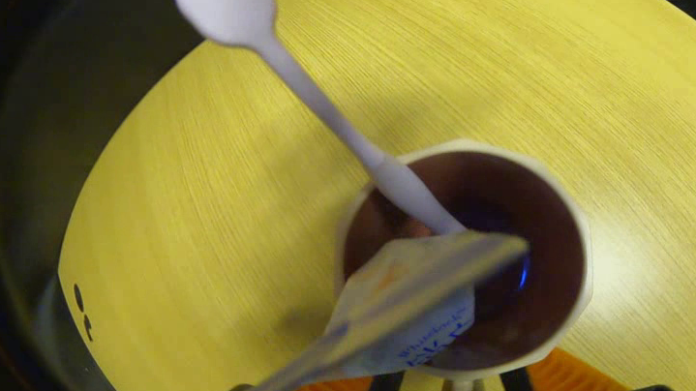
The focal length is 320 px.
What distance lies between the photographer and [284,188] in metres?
0.23

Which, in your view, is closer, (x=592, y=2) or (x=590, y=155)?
(x=590, y=155)

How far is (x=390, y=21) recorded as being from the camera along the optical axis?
24.1 centimetres

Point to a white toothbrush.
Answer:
(291,73)

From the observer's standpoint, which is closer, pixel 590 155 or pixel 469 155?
pixel 469 155

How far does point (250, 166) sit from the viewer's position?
9.59 inches

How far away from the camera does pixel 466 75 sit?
7.94 inches

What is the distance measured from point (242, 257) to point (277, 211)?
50 mm

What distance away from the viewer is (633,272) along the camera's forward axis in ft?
0.42

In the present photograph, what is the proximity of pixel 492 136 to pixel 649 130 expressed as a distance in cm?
12.9

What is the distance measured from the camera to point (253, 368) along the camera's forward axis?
20.3 centimetres

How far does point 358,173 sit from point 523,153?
0.363 ft

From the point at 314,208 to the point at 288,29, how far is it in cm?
21.8

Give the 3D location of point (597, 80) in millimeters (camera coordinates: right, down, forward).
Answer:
(183, -106, 165)

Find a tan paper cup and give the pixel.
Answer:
(553,266)

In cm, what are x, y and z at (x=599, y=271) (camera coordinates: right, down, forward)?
(15.0, 5.6, 13.8)

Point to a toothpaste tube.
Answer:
[388, 305]

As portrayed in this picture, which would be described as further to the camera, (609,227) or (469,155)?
(609,227)

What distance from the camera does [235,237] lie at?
0.23 m

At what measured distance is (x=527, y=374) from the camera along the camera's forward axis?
80 mm
